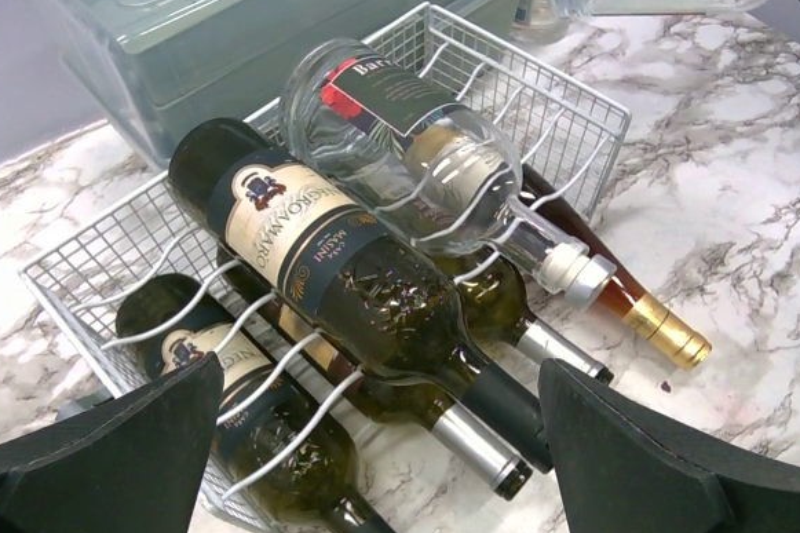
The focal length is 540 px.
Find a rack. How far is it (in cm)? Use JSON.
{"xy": [437, 48], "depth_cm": 47.8}
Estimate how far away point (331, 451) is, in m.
0.347
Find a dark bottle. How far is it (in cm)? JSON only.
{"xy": [422, 405], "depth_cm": 37.1}
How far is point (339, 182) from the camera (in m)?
0.352
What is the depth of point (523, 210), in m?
0.325
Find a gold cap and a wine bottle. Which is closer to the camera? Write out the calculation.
Gold cap: at (651, 320), depth ≈ 41.2 cm
Wine bottle: at (379, 299), depth ≈ 28.6 cm
Compare the depths: 28.6 < 41.2
Answer: wine bottle
